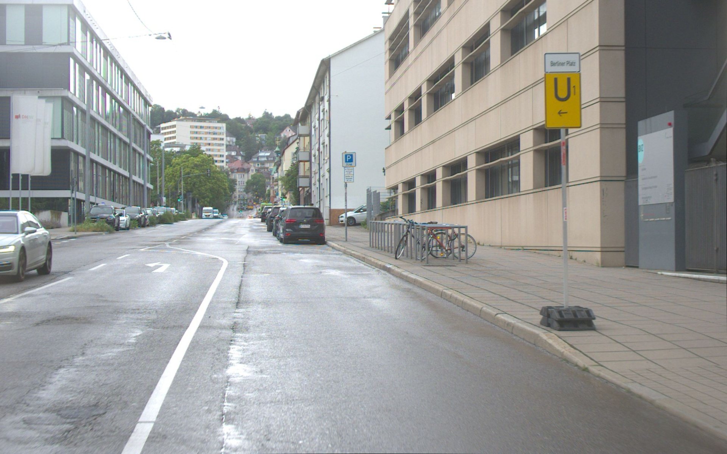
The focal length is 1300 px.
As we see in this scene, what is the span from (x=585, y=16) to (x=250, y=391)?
23.3m

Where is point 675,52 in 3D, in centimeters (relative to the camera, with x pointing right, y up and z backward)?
(772, 416, -3184)

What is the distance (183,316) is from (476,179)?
38.2 meters

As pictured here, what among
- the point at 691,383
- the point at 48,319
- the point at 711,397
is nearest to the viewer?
the point at 711,397

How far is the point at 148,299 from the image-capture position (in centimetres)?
2025

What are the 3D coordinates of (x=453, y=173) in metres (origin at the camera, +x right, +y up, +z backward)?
(3.89, 2.08, -54.81)

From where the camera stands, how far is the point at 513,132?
41.4 m

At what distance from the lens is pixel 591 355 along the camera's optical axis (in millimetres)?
12584

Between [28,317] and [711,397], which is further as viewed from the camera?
[28,317]

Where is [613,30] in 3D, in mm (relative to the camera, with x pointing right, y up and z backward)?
(5766, 4368, -29692)

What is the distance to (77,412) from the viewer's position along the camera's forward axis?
962cm

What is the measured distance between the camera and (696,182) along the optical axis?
25.4 m

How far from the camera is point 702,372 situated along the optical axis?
11.4m

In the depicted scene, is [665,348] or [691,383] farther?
[665,348]

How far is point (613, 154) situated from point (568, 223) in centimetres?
458

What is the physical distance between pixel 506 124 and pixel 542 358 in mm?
29699

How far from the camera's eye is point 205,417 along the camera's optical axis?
921cm

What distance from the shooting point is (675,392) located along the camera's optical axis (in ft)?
34.1

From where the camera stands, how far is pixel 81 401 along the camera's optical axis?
10063 millimetres

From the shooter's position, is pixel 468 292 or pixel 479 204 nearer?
pixel 468 292

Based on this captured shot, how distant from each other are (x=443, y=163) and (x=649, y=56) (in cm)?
2608

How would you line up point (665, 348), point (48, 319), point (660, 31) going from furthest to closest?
point (660, 31), point (48, 319), point (665, 348)

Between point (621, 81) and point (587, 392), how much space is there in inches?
789
